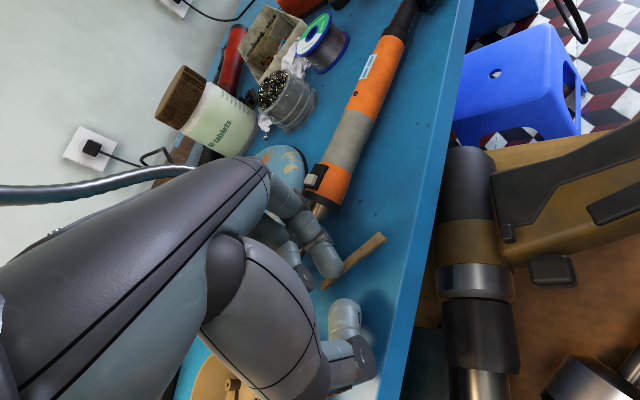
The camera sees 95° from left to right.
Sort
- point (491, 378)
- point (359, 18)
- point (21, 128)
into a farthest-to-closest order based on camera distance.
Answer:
point (21, 128) → point (359, 18) → point (491, 378)

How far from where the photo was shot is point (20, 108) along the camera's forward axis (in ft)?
2.162

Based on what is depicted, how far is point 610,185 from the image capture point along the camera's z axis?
15.9cm

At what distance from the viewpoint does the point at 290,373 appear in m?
0.095

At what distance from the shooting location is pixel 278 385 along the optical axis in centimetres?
9.5

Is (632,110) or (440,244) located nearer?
(440,244)

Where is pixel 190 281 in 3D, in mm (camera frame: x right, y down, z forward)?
(-32, 20, 72)

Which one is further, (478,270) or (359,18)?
(359,18)

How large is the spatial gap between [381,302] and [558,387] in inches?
3.67

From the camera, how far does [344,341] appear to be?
0.456 feet

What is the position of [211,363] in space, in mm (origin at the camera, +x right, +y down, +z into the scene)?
(-83, 126, 227)

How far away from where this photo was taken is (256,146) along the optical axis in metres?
0.398

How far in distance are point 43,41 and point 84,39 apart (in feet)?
0.269

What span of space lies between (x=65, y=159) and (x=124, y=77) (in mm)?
263

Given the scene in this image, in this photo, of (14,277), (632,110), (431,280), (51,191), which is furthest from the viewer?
(632,110)

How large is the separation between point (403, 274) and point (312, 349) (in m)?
0.084

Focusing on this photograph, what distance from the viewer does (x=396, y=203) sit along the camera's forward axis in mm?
190

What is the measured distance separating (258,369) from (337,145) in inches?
6.21

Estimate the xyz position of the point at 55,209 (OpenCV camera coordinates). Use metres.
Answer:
(-0.616, 0.022, 0.688)

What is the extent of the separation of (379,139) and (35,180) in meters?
0.819

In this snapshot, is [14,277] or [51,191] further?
[51,191]

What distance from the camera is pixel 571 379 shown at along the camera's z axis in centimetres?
14.4

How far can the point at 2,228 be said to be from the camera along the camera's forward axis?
630 millimetres
